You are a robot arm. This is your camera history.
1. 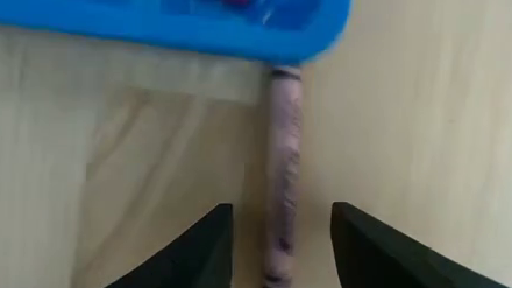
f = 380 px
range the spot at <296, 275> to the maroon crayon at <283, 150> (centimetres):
3.7
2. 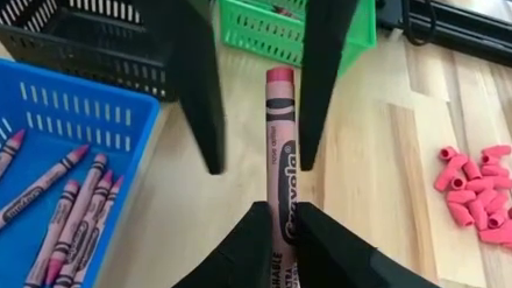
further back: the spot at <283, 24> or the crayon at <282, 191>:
spot at <283, 24>
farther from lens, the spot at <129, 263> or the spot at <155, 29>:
spot at <129, 263>
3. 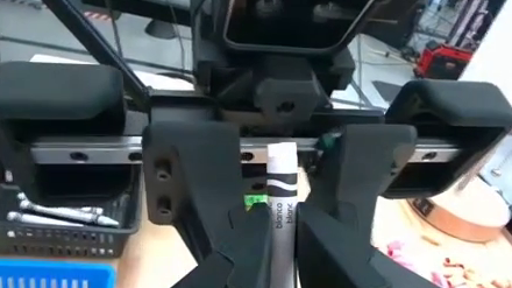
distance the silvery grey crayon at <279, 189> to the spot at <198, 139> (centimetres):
3.0
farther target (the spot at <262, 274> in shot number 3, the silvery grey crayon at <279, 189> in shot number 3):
silvery grey crayon at <279, 189> in shot number 3
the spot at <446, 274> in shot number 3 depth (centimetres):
42.8
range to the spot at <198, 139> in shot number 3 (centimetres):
11.8
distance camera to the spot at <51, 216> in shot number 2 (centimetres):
24.0
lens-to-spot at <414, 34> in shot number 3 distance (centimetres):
411.4
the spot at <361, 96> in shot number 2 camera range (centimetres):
38.5
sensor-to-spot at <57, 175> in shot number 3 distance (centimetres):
15.0
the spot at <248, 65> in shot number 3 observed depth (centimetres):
14.0
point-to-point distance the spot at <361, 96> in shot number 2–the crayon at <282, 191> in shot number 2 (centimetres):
30.4
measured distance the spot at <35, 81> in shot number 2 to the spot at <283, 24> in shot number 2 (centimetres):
20.7
